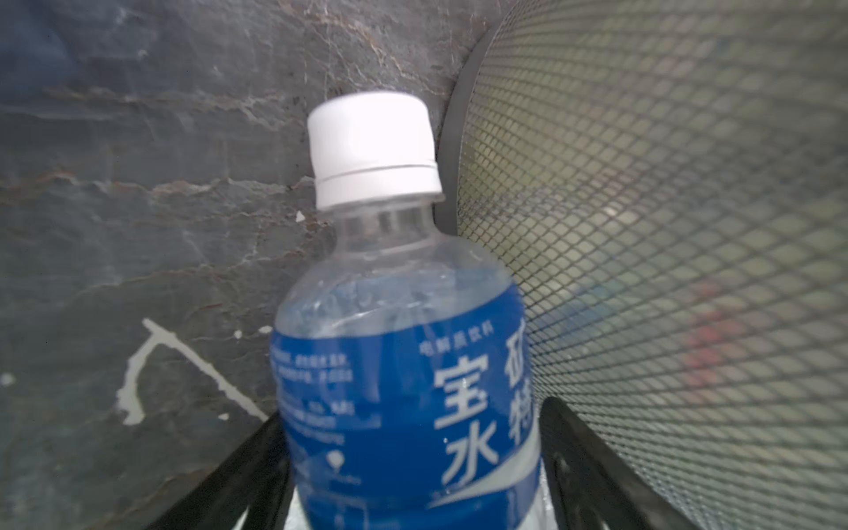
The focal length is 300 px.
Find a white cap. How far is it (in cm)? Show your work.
Location: (375, 168)
Opposite edges: (310, 155), (433, 139)
Span in pixels = sqrt((433 - 310)^2 + (155 - 139)^2) = 124 px
Real span ≈ 3.1 cm
Distance from the camera = focal length * real span / span in pixels = 300 * 3.1 / 124 = 7.5 cm
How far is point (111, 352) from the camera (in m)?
0.075
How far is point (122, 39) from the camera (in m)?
0.074
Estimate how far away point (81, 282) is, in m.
0.072
